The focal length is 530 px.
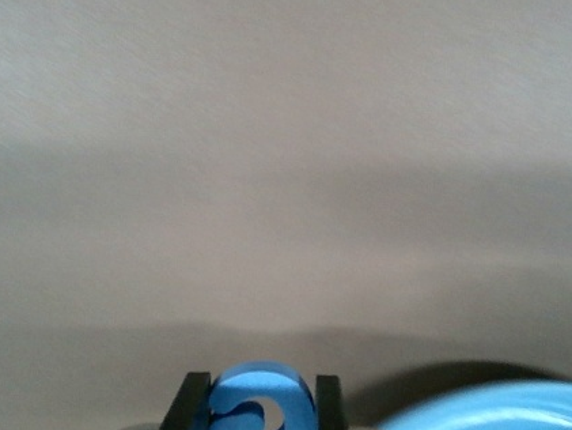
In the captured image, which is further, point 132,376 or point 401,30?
point 132,376

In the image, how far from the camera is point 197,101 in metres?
0.195

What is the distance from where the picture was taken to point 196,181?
200 mm

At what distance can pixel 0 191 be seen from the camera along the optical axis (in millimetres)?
201

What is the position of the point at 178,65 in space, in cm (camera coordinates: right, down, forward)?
(-3.9, -5.4, 19.3)

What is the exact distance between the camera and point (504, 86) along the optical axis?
0.194 meters

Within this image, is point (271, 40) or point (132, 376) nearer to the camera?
point (271, 40)

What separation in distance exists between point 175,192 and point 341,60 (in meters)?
0.079

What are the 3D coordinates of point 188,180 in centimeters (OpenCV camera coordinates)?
(-3.7, -1.3, 20.0)

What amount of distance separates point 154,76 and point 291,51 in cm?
5.1

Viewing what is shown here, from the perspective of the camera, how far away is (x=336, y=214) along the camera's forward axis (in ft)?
0.661

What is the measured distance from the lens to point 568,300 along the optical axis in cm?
20.6

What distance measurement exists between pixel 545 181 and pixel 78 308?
7.40 inches

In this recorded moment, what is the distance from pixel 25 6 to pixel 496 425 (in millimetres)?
238

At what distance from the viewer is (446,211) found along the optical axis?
0.659ft

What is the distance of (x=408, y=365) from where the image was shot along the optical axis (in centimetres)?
21.0

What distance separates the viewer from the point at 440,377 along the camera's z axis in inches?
8.31

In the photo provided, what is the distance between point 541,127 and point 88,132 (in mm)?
169

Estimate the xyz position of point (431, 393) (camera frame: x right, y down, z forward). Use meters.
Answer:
(0.059, 0.073, 0.212)

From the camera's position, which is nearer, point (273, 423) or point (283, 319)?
point (273, 423)

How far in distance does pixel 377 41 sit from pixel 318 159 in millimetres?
48
